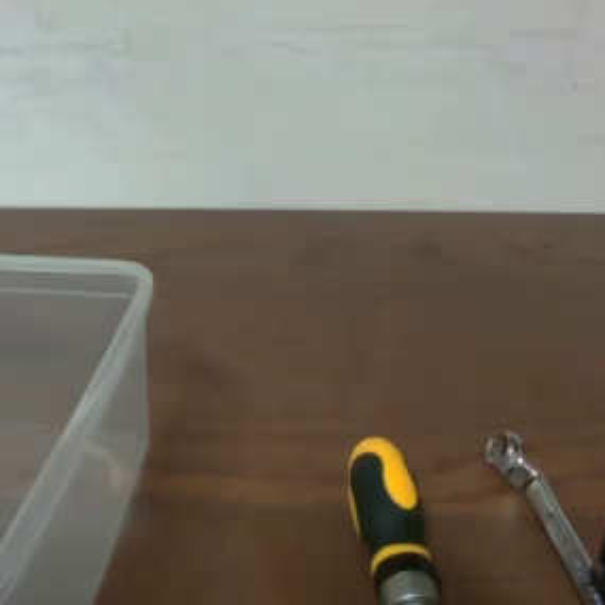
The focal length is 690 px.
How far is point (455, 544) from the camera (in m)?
0.301
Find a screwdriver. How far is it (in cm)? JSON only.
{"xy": [383, 495], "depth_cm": 28.7}
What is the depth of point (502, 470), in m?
0.336
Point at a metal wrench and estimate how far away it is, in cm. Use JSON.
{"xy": [506, 457], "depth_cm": 33.8}
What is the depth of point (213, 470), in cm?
34.2
